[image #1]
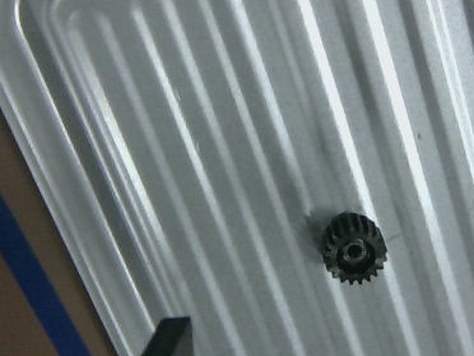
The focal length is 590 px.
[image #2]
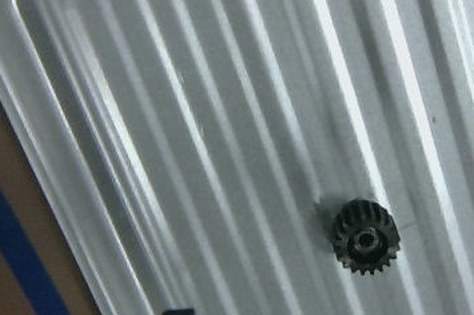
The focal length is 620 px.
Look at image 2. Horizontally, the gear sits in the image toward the right.
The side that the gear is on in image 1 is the right.
